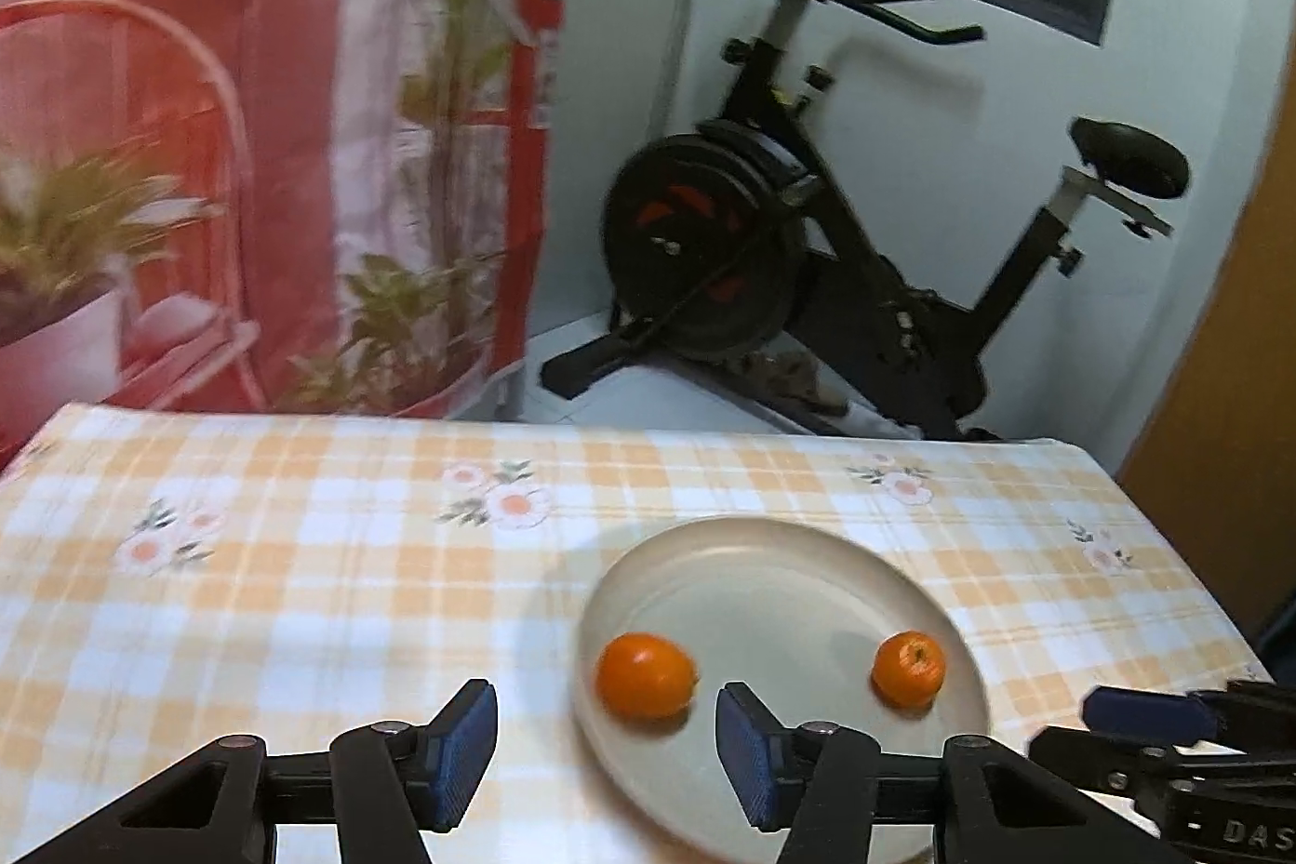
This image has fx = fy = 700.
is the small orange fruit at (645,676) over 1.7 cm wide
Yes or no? Yes
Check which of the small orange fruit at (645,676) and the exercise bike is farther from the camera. The exercise bike
